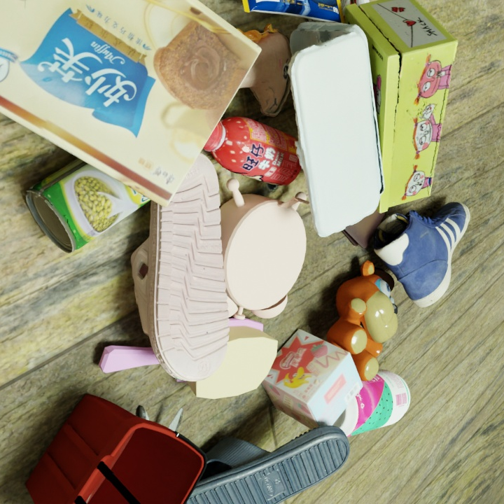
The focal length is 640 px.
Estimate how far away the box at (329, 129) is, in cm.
69.9
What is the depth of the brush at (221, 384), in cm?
72.8
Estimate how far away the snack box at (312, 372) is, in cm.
86.7
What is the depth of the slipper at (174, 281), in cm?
67.1
